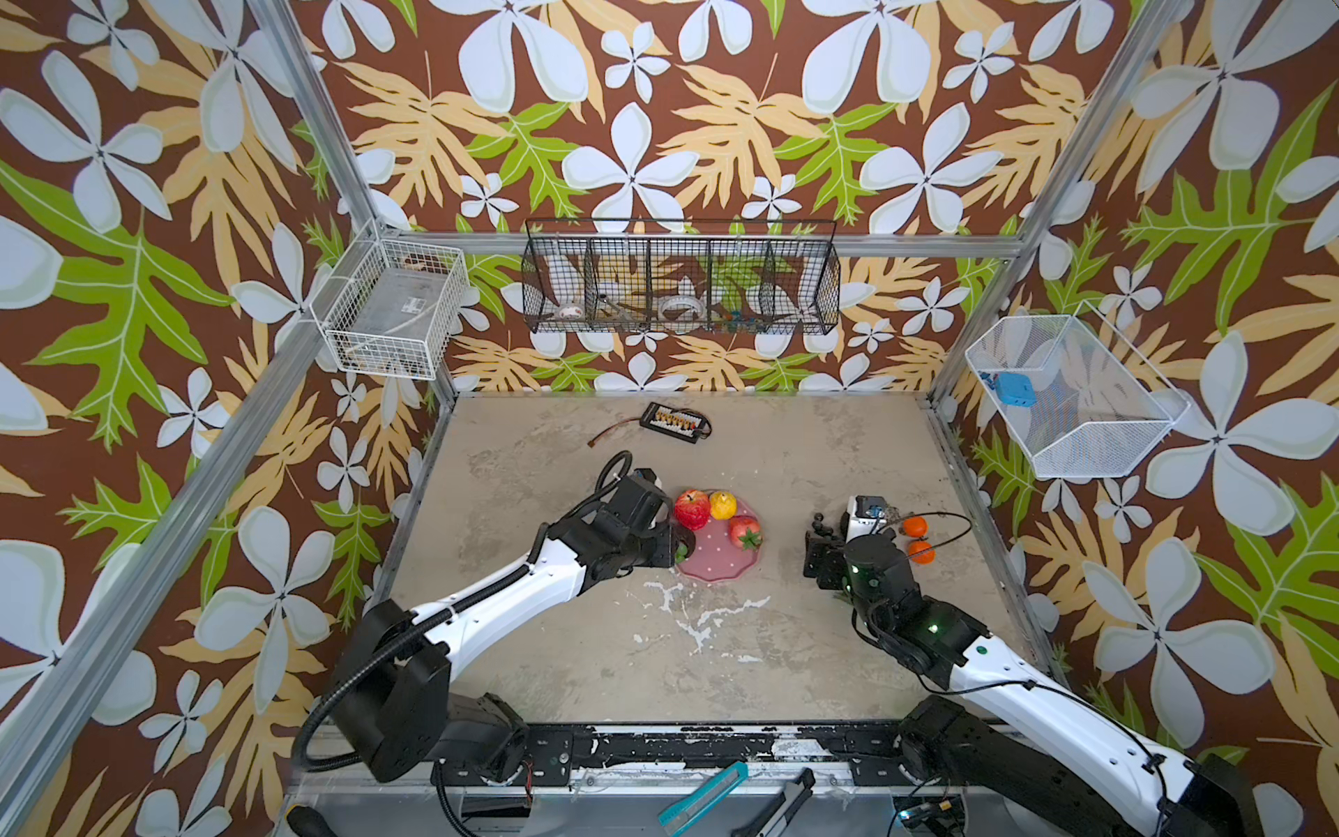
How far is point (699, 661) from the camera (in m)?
0.848
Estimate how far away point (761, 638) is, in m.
0.871
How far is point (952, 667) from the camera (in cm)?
53.9
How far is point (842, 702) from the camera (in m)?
0.811
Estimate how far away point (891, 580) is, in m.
0.578
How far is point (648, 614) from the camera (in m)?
0.894
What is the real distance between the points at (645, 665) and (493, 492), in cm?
46.4
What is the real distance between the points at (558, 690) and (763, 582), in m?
0.395
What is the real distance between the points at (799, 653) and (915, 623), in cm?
31.0
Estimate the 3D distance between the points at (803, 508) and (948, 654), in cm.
50.5
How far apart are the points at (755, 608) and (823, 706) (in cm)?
18.2
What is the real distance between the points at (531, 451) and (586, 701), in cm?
52.8
